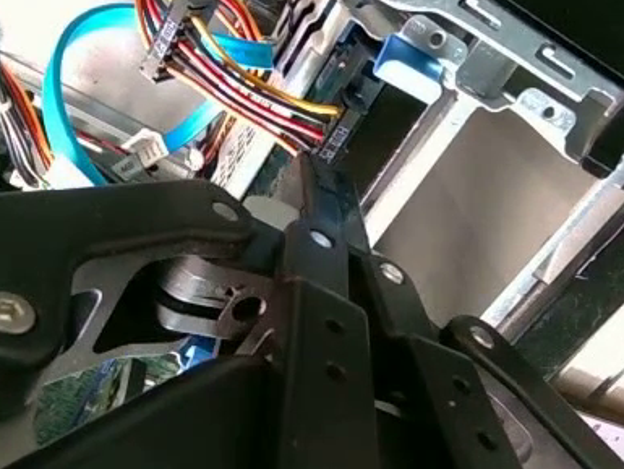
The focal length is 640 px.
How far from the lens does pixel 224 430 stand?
0.076m

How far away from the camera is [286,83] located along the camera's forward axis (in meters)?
0.174

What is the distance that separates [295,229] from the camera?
12.6 cm

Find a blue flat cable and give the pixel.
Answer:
[54, 96]

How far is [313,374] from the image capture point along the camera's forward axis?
3.20 inches

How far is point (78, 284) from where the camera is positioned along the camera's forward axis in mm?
86

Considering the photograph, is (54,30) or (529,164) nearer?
(529,164)

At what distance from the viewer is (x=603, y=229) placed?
0.169 meters

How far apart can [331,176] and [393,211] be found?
0.032 meters

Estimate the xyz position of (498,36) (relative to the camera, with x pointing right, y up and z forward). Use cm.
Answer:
(4.1, 4.3, 14.3)

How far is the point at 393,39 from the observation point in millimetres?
155

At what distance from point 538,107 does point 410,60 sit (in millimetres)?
36

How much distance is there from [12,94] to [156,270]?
0.549 feet

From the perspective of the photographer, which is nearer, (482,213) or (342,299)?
(342,299)

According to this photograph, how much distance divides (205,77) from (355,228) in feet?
0.179

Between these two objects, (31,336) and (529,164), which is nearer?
(31,336)

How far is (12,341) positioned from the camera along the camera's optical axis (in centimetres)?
6.7

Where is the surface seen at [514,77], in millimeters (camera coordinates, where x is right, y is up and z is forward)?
(50, 39, 162)
